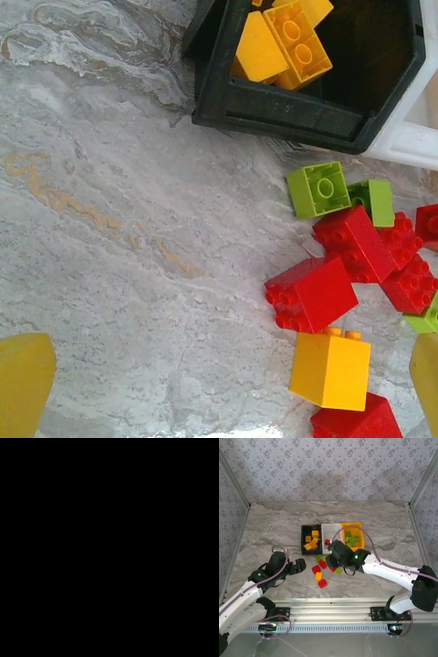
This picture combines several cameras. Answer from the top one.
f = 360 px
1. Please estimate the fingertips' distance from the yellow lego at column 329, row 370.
12.9 centimeters
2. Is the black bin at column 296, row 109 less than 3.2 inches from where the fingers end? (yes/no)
no
